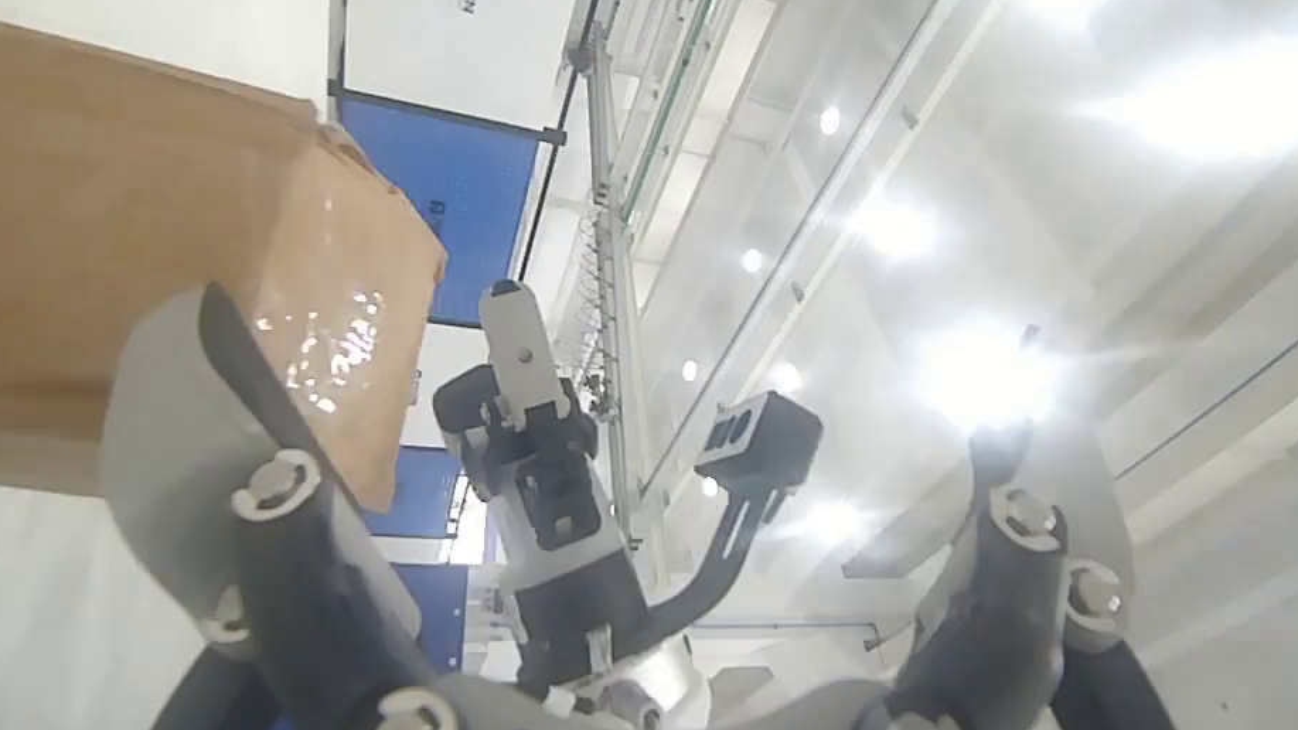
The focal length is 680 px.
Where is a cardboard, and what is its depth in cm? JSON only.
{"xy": [4, 194], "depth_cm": 10.2}
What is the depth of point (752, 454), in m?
0.29
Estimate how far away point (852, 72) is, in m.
4.78
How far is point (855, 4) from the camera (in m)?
4.67
